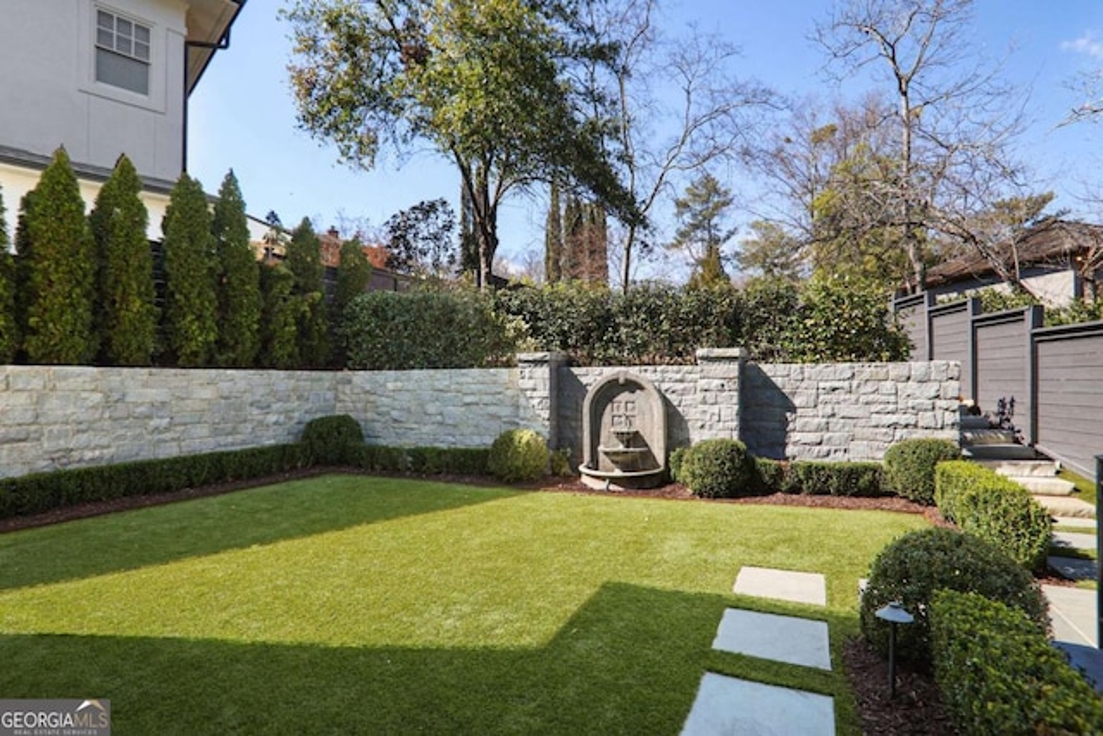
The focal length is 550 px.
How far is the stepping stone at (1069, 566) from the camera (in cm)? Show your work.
Edges: (1048, 566), (1096, 570)
Actual size ≈ 37.7 cm
Size in pixels = √((1096 - 1048)² + (570 - 566)²) = 48 px
Distance from the camera = focal length · actual size / size in pixels = 550 · 37.7 / 48 = 432.0 cm
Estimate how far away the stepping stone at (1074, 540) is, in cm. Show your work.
Edges: (1053, 538), (1096, 542)
Actual size ≈ 38.2 cm
Size in pixels = √((1096 - 1053)² + (542 - 538)²) = 43 px
Distance from the camera = focal length · actual size / size in pixels = 550 · 38.2 / 43 = 488.6 cm
